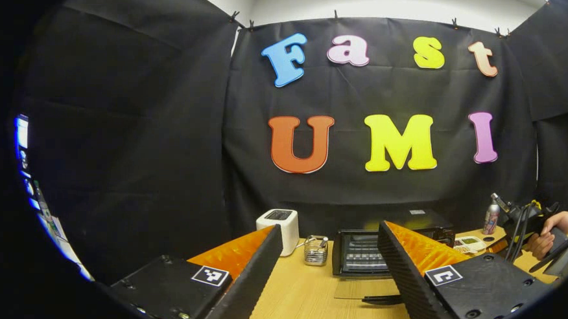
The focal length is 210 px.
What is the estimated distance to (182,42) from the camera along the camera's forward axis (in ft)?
2.402

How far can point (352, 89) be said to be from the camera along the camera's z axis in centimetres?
87.9

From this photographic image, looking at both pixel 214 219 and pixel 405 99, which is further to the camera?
pixel 214 219

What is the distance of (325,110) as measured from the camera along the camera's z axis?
92.1cm

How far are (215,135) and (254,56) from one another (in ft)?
1.741

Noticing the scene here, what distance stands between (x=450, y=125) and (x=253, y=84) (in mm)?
998

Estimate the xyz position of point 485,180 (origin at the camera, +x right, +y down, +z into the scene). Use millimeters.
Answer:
(918, 157, 625)

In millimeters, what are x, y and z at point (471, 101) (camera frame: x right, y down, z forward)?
(881, -299, 647)

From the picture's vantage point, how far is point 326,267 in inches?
23.08

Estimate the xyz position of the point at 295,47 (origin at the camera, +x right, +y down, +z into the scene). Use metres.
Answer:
(0.034, -0.672, 0.958)

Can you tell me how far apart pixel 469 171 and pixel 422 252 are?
3.092ft

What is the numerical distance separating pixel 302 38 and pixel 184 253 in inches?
53.46

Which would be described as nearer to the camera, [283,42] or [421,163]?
[421,163]

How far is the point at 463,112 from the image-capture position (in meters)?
0.669

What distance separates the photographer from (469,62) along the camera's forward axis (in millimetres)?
632

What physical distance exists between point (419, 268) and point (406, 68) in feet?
3.426

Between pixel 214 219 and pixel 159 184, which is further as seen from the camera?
pixel 214 219

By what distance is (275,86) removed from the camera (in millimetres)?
983

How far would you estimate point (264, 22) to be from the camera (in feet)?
3.440

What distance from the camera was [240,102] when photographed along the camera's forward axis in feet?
3.286

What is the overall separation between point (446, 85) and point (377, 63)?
37.8 cm
